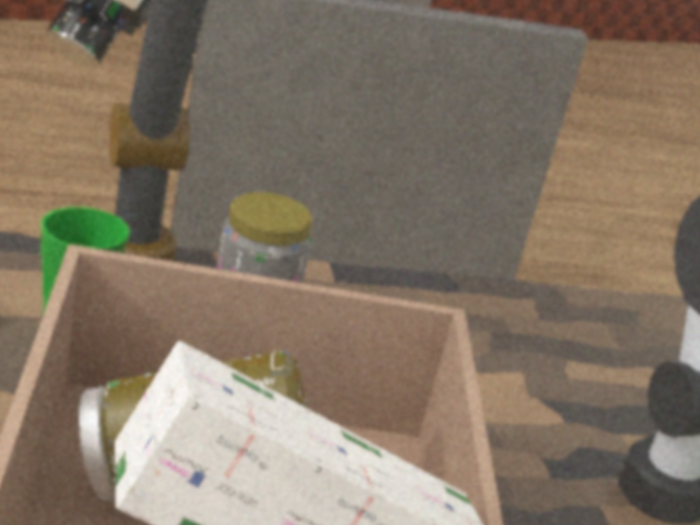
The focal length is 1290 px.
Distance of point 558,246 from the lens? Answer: 286.5 cm.
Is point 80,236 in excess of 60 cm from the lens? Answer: Yep.
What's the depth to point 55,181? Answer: 266.2 cm.
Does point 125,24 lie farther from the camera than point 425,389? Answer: Yep.
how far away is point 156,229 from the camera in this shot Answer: 115.1 cm.
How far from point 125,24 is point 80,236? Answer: 42.4 cm.
